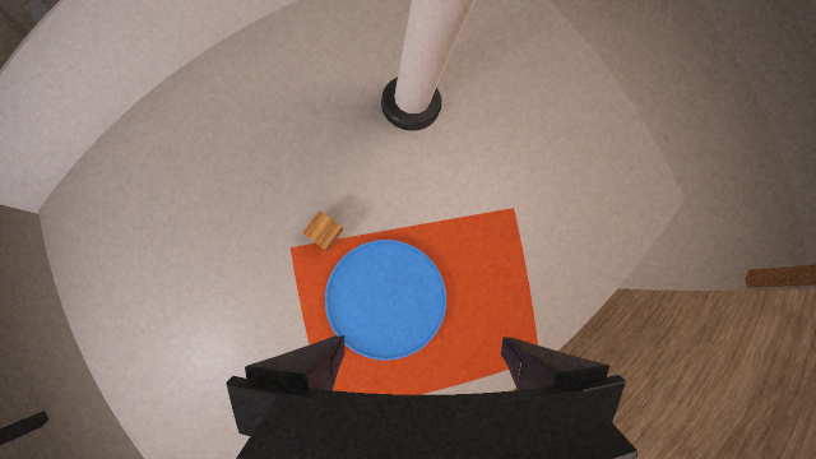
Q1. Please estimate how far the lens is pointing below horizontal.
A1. 80 deg

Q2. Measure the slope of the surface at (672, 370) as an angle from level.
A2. 90 deg

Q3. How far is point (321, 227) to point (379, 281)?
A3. 10 cm

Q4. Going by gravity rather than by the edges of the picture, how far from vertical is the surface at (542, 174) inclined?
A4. 90 deg

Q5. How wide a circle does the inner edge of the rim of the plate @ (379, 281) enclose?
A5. 16 cm

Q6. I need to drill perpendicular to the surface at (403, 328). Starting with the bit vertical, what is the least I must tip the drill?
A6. 0 deg

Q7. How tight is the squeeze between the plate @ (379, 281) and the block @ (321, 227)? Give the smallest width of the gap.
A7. 2 cm

